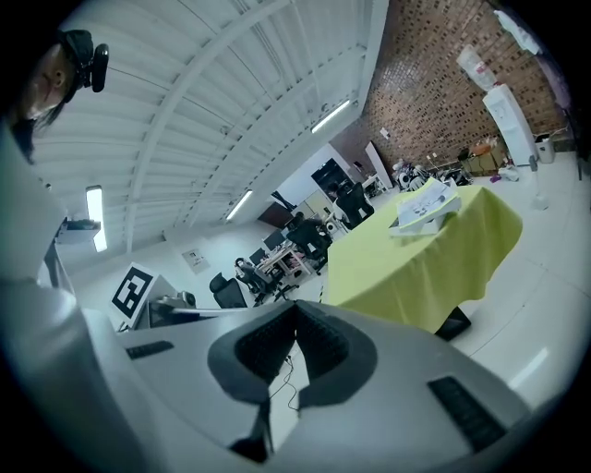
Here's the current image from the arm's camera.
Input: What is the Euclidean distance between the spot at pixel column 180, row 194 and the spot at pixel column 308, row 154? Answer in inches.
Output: around 138.6 inches
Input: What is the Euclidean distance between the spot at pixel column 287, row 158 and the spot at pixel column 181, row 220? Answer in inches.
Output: around 132.4 inches
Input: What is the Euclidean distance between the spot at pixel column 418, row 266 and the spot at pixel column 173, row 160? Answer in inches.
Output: around 112.4 inches
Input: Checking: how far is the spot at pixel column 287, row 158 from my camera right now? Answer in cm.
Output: around 374.5 centimetres
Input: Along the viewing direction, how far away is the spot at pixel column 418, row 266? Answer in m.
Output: around 0.291 metres
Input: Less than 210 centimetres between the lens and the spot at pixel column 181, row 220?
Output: no
